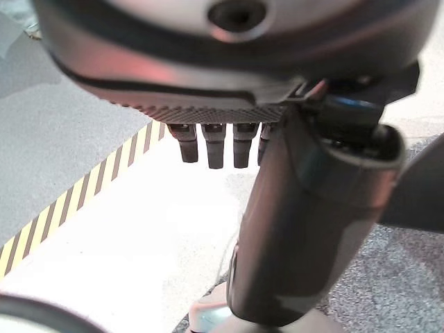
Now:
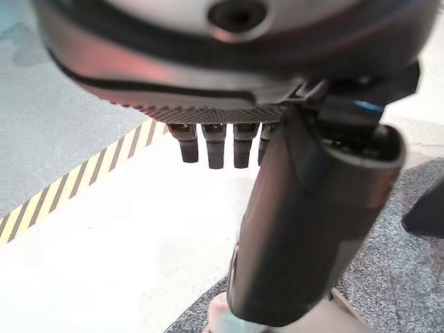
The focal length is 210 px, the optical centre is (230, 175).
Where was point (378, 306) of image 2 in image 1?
[355, 294]
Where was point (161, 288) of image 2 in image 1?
[156, 303]
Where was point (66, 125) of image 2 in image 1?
[47, 154]
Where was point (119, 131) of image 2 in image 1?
[101, 154]
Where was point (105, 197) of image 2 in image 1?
[94, 221]
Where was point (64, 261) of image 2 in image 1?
[61, 287]
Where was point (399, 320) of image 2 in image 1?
[376, 305]
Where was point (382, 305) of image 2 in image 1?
[359, 293]
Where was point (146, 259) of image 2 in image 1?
[140, 277]
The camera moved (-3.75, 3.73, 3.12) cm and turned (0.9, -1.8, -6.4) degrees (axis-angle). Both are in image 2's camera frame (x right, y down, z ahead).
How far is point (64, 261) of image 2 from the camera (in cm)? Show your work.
Same point in image 1: (61, 287)
Lens distortion: small
Corrected for the turn = (61, 287) rotated by (-0.9, 1.8, 6.4) degrees = (59, 269)
Shift in y = 269 - 261 = 8 px, too small to triangulate
Depth ≈ 51.7 cm
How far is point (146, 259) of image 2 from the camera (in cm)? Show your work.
Same point in image 1: (140, 277)
Lens distortion: small
Corrected for the turn = (140, 277) rotated by (-0.9, 1.8, 6.4) degrees = (136, 269)
Shift in x = 136 - 146 = -10 px
Pixels from centre = 136 - 230 = -94 px
Depth = (focal length * move right - pixels from centre * move ahead) / shift = (210 * (-3.75) - (-94) * 3.12) / (-10) = (-787.5 - (-293.28)) / (-10) = -494.22 / (-10) = 49.4 cm
